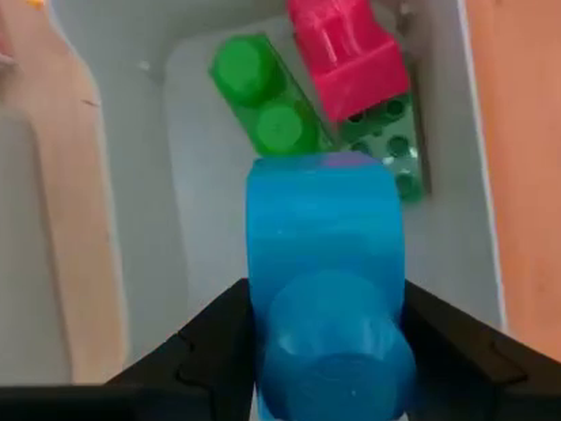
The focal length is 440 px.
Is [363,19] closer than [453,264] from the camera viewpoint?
Yes

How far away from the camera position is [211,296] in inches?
8.82

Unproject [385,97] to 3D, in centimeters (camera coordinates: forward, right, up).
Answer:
(17.3, 4.1, 4.4)

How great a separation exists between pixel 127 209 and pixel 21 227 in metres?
0.076

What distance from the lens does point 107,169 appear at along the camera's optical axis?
0.181m

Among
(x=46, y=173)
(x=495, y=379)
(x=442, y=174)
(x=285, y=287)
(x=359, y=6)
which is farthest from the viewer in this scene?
(x=46, y=173)

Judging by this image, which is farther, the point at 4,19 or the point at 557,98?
the point at 4,19

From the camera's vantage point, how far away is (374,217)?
8.3 centimetres

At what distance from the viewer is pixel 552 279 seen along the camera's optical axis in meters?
0.194

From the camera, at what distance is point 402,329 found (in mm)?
86

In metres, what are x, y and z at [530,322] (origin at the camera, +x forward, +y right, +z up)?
(0.195, 0.112, -0.050)

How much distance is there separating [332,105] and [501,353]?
125mm

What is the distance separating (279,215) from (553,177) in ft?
0.545

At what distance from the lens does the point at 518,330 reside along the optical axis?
0.196 m

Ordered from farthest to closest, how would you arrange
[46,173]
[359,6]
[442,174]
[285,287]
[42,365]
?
1. [46,173]
2. [42,365]
3. [442,174]
4. [359,6]
5. [285,287]

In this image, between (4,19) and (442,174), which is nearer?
(442,174)

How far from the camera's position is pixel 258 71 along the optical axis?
0.607 feet

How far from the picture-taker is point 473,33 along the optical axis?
0.204 meters

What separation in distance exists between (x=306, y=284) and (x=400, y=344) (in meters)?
0.019

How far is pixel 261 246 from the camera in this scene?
0.082 m

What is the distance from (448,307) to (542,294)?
0.459 feet

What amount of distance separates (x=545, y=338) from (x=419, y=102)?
4.72 inches

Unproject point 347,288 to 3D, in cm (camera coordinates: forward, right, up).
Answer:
(7.7, 1.2, -1.4)
